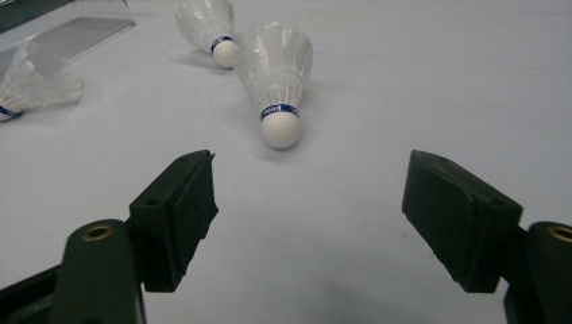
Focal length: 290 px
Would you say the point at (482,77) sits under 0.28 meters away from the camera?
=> Yes
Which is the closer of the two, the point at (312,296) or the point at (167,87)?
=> The point at (312,296)
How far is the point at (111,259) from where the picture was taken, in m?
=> 0.057 meters
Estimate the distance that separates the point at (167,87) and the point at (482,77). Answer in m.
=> 0.272 meters
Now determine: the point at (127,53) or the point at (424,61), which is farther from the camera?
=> The point at (127,53)
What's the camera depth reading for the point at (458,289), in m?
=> 0.122 meters
